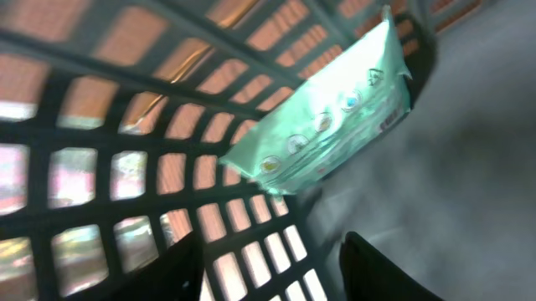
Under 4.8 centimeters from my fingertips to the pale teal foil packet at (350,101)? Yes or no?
no

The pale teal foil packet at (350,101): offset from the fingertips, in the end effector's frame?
4.1 centimeters right, 3.4 centimeters up, 6.4 centimeters forward

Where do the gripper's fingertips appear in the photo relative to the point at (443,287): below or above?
above

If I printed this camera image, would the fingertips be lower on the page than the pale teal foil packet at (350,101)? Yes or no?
yes

